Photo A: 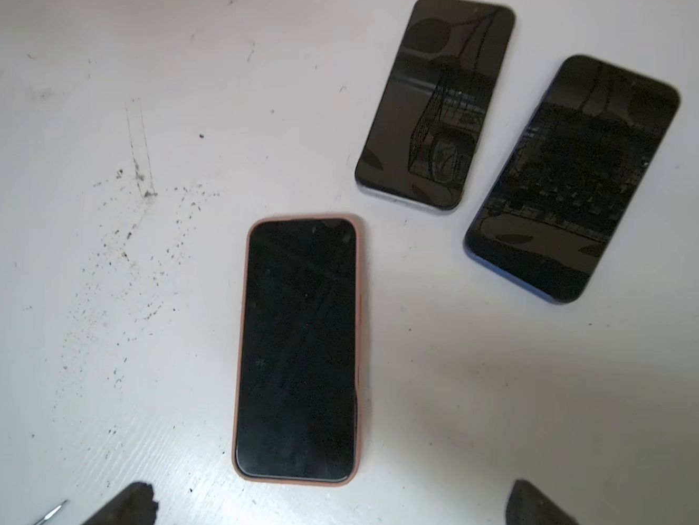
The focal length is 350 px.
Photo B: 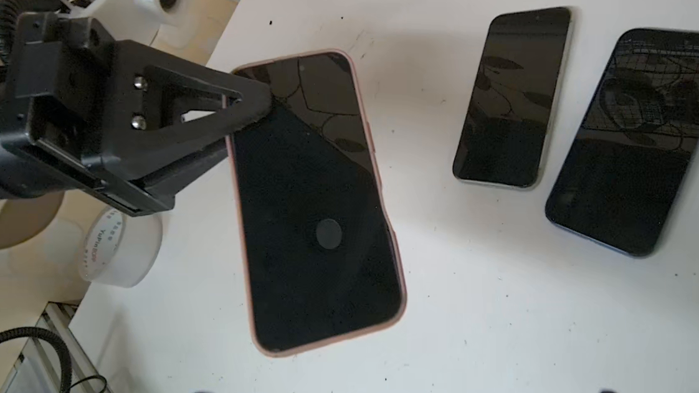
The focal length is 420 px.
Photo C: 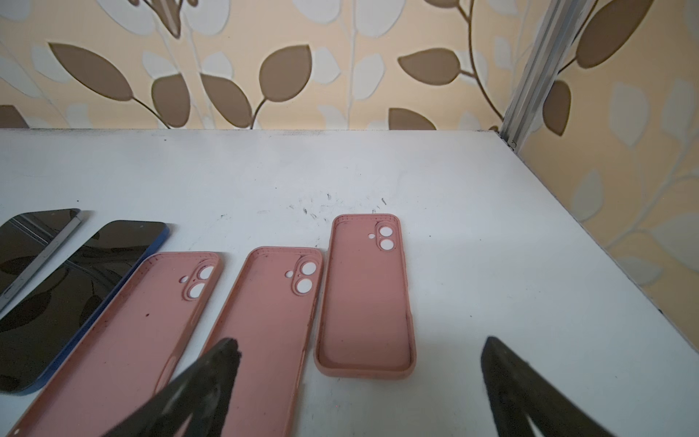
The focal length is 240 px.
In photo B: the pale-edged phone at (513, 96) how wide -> 2.7 in
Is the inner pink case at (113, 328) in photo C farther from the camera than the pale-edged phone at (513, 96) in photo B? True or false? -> false
